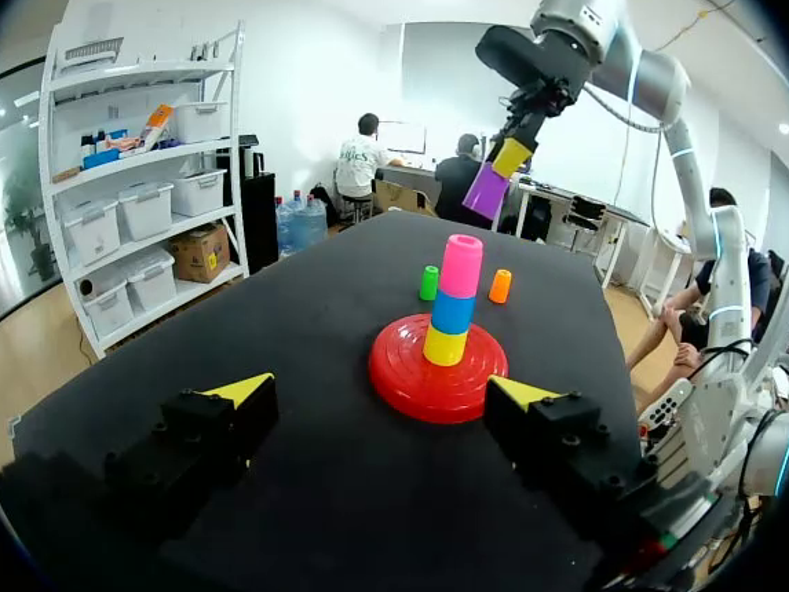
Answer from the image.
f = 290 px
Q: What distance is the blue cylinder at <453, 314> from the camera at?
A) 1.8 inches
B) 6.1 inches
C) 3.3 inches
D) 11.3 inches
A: D
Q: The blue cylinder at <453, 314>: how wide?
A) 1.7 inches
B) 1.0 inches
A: A
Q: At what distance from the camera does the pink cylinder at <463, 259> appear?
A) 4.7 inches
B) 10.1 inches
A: B
